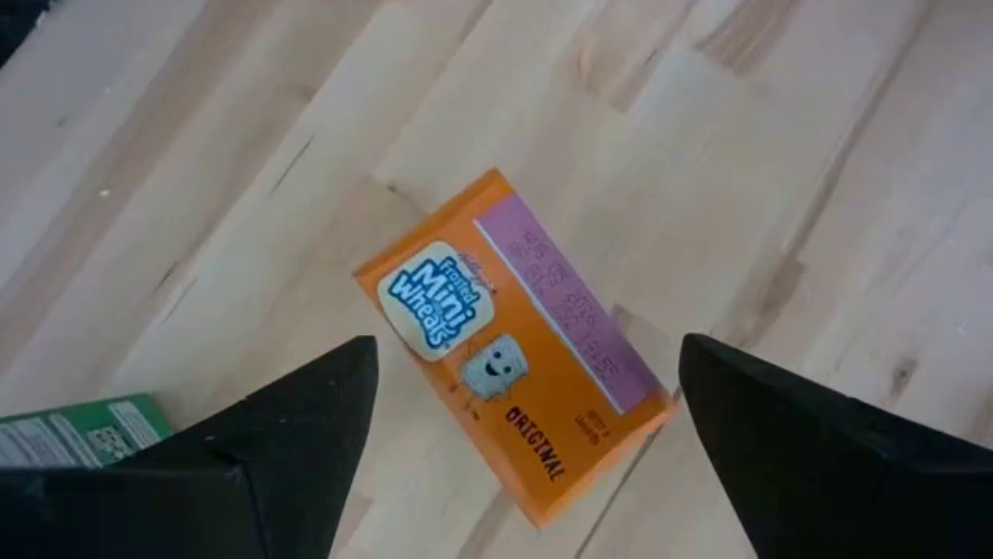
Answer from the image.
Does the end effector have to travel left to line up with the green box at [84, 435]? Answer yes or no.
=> Yes
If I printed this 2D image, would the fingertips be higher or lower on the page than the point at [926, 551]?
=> Higher
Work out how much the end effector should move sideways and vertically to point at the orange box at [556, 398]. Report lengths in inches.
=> 0.1 in right and 0.3 in down
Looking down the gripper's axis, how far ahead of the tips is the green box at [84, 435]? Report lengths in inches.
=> Around 2.2 in
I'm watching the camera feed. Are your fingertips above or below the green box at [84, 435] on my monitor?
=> Above
